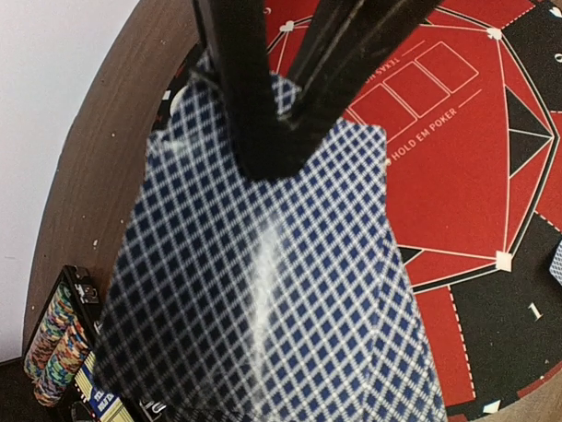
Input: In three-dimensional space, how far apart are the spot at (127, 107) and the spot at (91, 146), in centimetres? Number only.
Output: 7.9
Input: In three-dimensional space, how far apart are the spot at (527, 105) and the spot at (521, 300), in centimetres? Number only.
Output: 15.3
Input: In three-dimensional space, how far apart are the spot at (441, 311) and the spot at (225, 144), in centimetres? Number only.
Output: 18.7
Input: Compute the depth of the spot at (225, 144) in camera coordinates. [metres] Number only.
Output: 0.074
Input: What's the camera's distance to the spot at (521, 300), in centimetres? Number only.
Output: 16.5
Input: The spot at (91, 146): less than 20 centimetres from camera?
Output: nope
